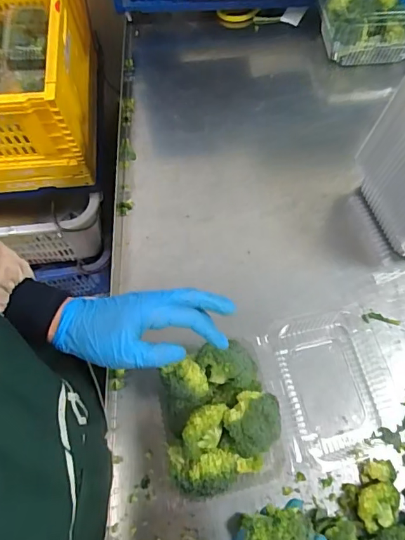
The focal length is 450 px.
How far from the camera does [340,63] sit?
76.2 cm

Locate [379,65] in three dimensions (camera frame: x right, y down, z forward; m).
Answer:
(0.322, -0.374, 0.769)

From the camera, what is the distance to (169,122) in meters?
0.728

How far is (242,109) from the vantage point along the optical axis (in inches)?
28.91

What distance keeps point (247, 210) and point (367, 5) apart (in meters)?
0.417

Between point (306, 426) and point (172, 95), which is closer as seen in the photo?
point (306, 426)

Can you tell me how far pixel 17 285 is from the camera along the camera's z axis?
0.438 metres

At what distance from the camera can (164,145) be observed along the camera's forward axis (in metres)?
0.720

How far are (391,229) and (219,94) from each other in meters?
0.363

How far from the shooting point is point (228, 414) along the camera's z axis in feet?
1.615

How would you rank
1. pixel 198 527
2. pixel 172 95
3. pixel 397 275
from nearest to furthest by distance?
pixel 198 527 < pixel 397 275 < pixel 172 95

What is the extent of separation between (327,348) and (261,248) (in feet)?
0.545

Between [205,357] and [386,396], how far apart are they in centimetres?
24.4

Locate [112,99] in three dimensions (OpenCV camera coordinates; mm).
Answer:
(-214, -422, 1082)

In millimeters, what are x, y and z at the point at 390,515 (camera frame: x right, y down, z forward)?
(206, 261, 493)

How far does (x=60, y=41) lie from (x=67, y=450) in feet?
2.236

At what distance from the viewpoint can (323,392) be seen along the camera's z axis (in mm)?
576

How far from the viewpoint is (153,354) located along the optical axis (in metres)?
0.439

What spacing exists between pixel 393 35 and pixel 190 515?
2.521 feet

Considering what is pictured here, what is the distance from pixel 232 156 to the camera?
0.713m

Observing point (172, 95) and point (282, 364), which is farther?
point (172, 95)

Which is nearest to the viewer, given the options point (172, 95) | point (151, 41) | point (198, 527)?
point (198, 527)
